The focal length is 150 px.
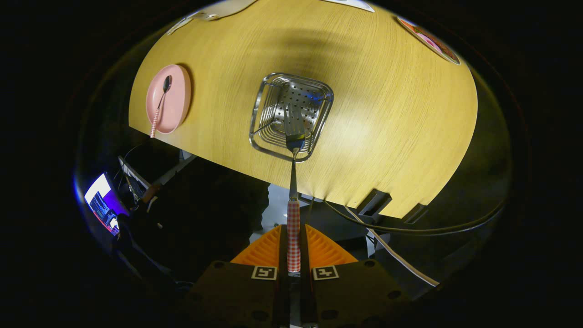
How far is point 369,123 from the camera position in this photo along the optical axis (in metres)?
0.214

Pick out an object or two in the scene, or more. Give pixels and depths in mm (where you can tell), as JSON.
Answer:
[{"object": "wire cutlery holder", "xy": [308, 102]}, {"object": "spoon", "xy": [160, 105]}, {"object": "fork", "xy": [294, 181]}, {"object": "pink plate", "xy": [180, 97], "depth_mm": 221}]

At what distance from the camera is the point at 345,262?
7.4 cm

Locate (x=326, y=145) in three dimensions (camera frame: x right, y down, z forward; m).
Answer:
(0.054, -0.049, 0.253)

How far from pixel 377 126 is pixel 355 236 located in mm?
1069

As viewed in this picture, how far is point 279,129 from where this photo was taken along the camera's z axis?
0.787ft

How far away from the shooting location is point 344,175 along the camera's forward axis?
28.3 centimetres

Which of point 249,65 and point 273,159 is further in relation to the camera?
point 273,159

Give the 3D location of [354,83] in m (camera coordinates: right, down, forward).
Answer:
(0.091, -0.152, 0.180)

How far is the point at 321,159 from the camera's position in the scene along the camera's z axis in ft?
0.890

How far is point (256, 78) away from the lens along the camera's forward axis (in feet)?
0.650

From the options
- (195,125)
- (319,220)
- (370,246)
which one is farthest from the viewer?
(370,246)

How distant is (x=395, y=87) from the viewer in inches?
6.47

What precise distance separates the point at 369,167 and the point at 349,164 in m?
0.042

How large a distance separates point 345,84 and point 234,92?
0.622 feet

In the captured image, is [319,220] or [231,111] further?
[319,220]

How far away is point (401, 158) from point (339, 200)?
0.569ft

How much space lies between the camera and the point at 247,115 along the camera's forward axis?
9.54 inches
